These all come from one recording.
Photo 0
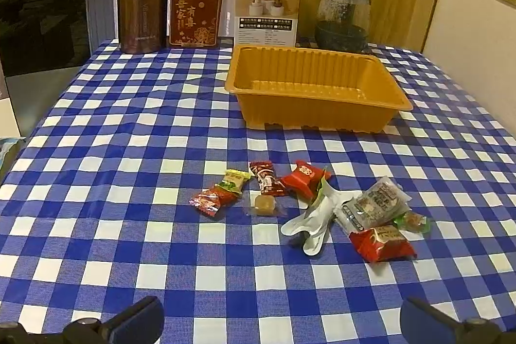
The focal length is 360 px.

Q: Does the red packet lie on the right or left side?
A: right
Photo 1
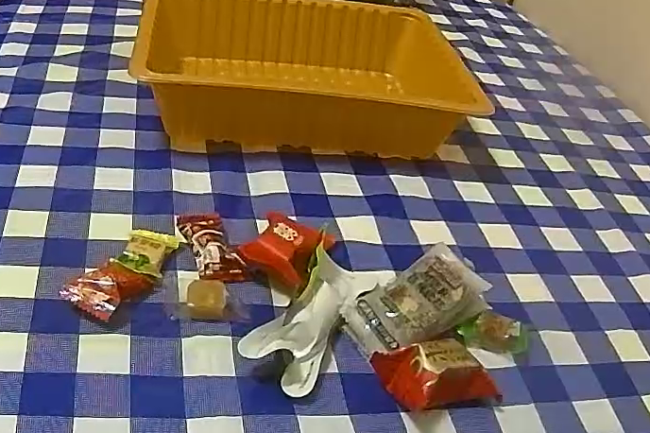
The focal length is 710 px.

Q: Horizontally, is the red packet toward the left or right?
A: right
